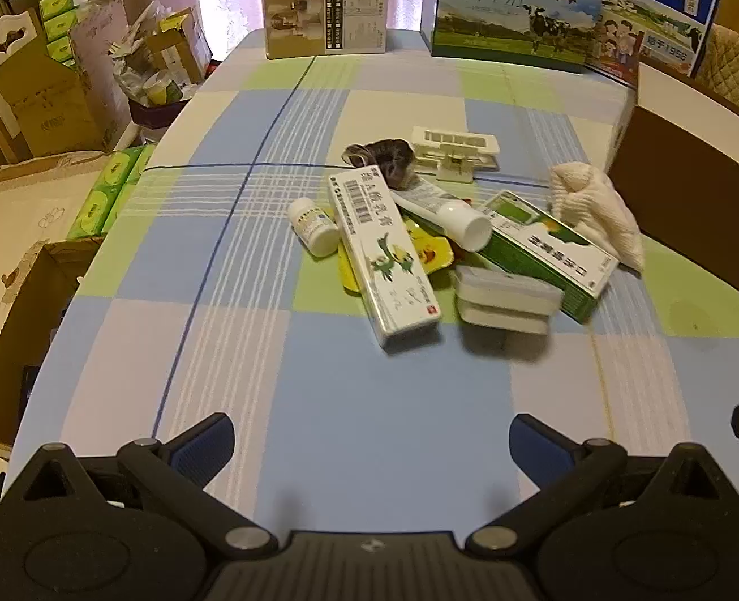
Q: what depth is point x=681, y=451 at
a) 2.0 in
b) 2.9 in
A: b) 2.9 in
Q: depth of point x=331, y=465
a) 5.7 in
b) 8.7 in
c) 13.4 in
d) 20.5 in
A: b) 8.7 in
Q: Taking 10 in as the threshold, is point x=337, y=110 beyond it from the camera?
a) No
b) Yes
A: b) Yes
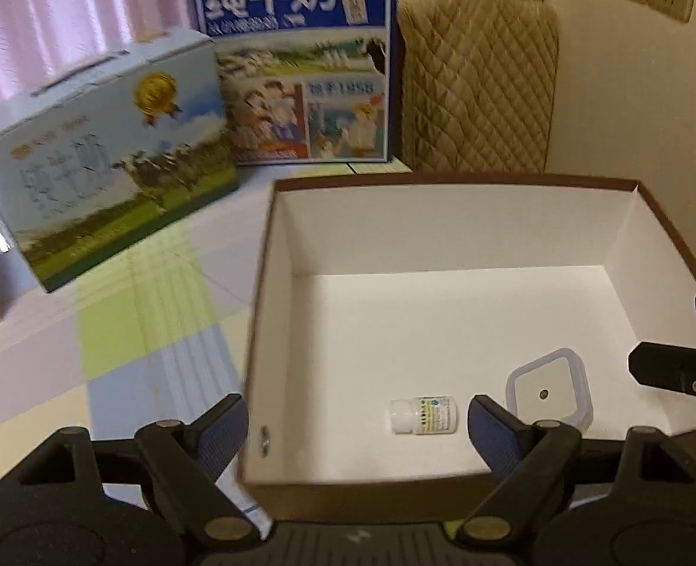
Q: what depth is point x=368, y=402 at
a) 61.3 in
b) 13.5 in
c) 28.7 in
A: b) 13.5 in
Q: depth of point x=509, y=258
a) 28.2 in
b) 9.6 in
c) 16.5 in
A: c) 16.5 in
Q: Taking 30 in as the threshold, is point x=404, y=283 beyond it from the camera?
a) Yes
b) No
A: b) No
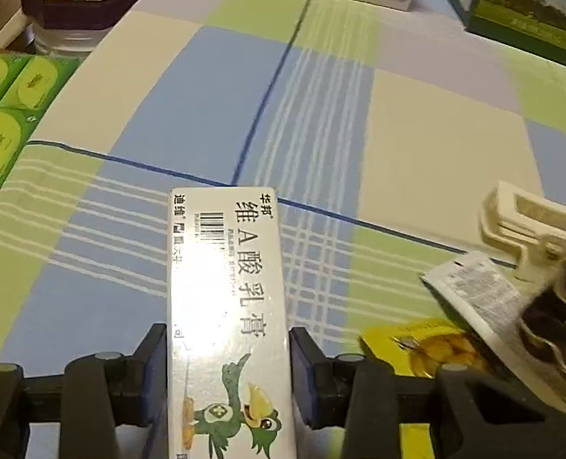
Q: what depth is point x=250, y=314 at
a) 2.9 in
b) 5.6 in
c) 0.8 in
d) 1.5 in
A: b) 5.6 in
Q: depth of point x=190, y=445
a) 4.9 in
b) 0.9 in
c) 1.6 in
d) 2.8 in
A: a) 4.9 in
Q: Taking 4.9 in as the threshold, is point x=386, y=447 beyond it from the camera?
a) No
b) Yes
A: a) No
